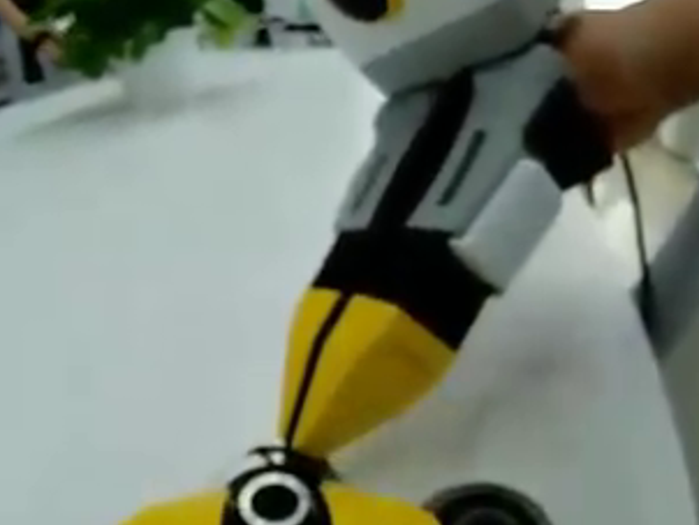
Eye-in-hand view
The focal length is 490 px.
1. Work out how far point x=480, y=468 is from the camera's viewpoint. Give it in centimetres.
15.7 cm
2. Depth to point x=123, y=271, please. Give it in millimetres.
267 mm
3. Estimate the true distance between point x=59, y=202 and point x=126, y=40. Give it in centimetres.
40.8 cm
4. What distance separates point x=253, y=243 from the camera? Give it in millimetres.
299 mm
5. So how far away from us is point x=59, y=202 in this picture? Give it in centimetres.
36.8 cm
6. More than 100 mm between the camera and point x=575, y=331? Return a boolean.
true
